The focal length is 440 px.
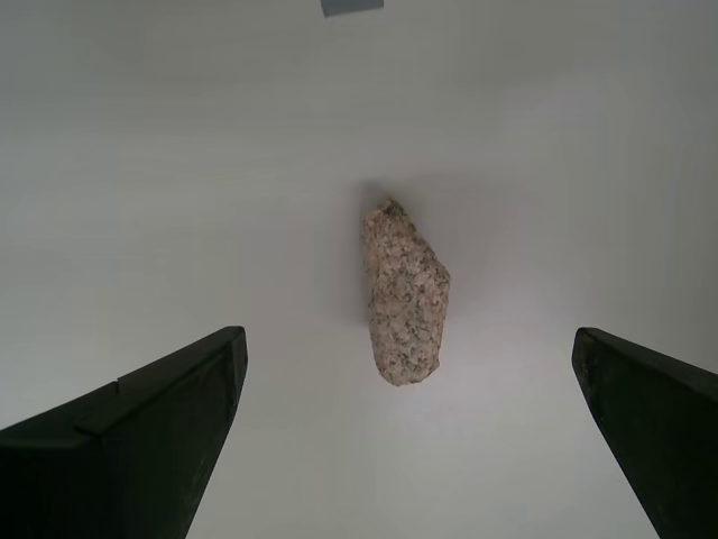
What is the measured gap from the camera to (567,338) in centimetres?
22.4

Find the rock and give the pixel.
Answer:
(405, 295)

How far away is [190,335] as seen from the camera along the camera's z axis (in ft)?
0.711
